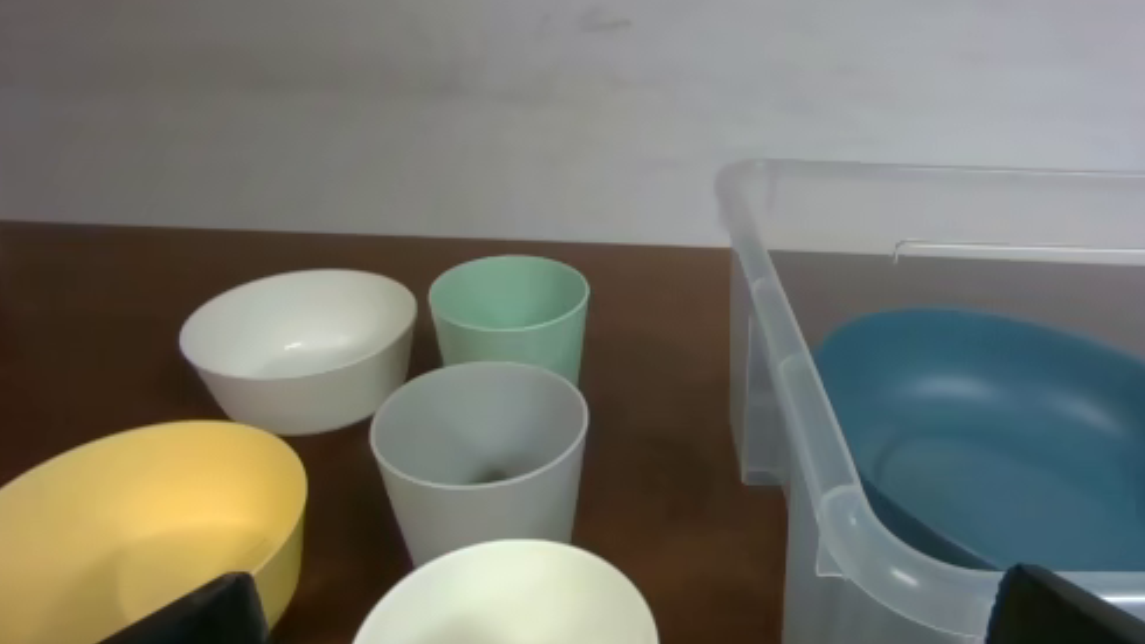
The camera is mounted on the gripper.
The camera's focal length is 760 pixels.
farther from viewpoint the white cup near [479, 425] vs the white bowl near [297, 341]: the white bowl
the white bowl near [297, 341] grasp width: 113 millimeters
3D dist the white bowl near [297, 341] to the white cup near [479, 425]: 200 millimeters
